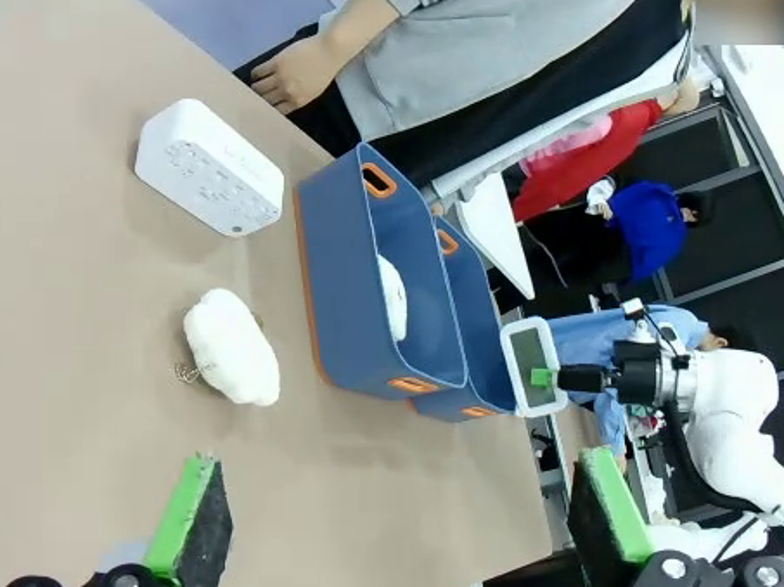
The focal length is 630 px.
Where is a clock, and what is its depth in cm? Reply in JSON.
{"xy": [208, 167], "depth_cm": 48.1}
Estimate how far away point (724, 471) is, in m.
0.689
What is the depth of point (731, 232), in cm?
337.0
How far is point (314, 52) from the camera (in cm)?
78.4
